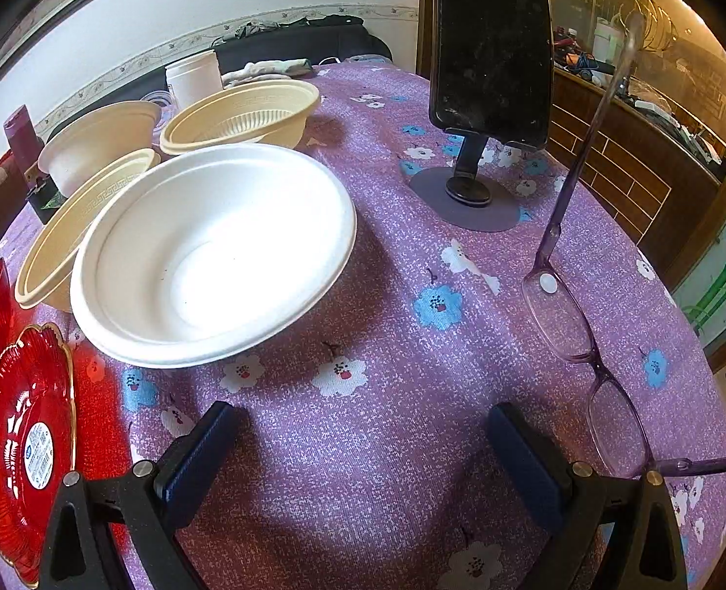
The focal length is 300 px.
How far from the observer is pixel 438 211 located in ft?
0.615

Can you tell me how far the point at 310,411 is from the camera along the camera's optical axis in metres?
0.110

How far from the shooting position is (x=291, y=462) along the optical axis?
9.7cm

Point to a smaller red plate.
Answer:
[25, 449]

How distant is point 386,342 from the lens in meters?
0.127

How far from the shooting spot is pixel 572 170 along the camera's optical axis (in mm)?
94

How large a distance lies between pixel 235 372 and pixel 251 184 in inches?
3.99

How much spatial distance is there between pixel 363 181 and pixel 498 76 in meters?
0.110

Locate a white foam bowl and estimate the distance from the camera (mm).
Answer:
[211,253], 153 mm

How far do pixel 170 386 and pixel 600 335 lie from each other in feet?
0.699

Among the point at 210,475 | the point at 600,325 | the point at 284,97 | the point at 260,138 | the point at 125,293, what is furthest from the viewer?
the point at 284,97

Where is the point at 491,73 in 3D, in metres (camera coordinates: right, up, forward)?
(0.073, 0.129, 0.126)

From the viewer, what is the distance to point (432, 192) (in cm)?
20.1

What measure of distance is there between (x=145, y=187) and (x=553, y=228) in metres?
0.213

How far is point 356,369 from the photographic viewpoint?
120 mm

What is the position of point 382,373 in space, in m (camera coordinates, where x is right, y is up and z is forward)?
(0.008, -0.032, 0.119)

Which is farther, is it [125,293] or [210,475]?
[125,293]

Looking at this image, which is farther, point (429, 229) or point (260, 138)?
point (260, 138)

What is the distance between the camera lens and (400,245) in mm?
148
